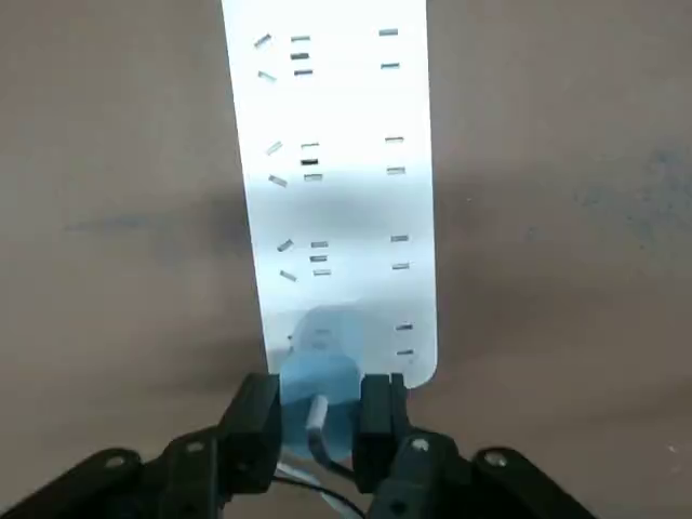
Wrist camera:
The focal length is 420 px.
Work out how much farther the power strip at (330, 162) lies from the camera than the Apple phone charger at (320, 364) does. Give it in mm. Roughly is fine. -> 42 millimetres.
If I'm looking through this camera, how far away is point (537, 131)? Give it in mm. Roughly is fine. -> 197 millimetres.
Is it the case that point (289, 430) lies farther from the camera than point (133, 484)? Answer yes or no. -> Yes.
Distance from camera to point (489, 216): does it exceed 400 millimetres? Answer yes or no. -> No.
Depth estimate for point (540, 180), please. Give it in mm. Roughly is fine. -> 202 millimetres.
